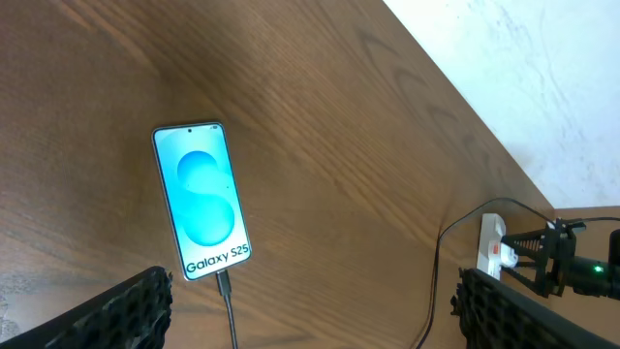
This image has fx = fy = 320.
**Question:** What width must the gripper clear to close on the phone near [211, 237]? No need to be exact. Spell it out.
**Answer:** Sixty-seven millimetres

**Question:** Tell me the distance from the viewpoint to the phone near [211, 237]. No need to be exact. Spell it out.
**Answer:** Three hundred nine millimetres

